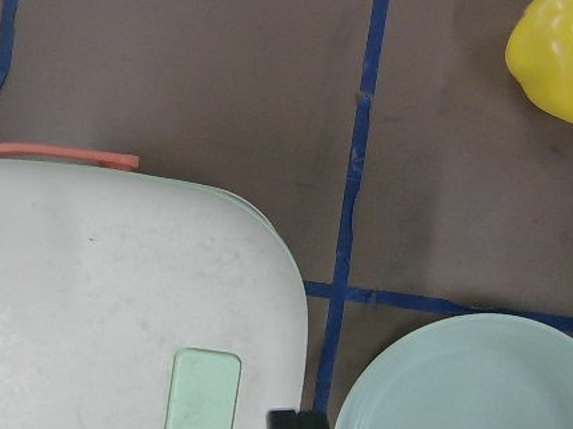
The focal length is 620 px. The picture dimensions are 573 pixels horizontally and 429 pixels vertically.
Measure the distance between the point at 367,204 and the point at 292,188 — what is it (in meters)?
0.052

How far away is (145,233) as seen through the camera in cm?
23.6

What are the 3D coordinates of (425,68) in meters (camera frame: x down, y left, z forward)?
(-0.098, -0.093, 0.418)

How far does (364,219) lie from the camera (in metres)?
0.423

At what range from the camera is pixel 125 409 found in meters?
0.234

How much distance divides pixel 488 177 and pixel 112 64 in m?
0.265

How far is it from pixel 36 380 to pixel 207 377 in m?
0.065

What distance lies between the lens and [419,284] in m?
0.427

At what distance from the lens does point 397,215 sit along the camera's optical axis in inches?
16.68

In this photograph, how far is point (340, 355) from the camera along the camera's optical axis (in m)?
0.429

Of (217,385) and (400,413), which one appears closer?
(217,385)

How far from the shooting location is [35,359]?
23.1 centimetres

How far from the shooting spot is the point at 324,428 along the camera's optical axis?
0.147m

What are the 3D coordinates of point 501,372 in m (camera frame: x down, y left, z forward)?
(0.107, -0.146, 0.424)

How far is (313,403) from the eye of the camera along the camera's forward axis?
43.1 cm

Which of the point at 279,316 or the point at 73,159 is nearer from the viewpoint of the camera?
the point at 279,316

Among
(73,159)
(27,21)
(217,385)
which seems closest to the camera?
(217,385)

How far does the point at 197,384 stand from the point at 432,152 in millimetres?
252

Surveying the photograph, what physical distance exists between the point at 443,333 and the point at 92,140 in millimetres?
267

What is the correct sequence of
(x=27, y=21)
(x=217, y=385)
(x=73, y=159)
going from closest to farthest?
(x=217, y=385), (x=73, y=159), (x=27, y=21)

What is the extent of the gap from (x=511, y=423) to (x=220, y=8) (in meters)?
0.344

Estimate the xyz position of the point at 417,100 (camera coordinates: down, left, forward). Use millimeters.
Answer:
(-76, -88, 419)
